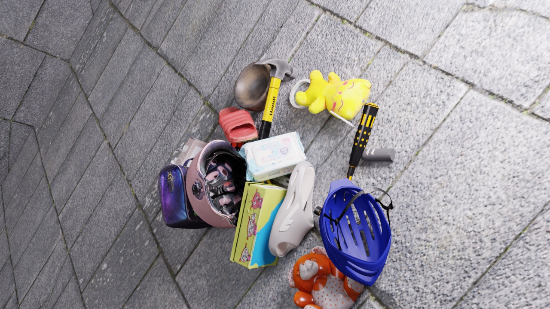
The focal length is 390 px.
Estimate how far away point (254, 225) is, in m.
1.03
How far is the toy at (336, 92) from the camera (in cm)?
107.1
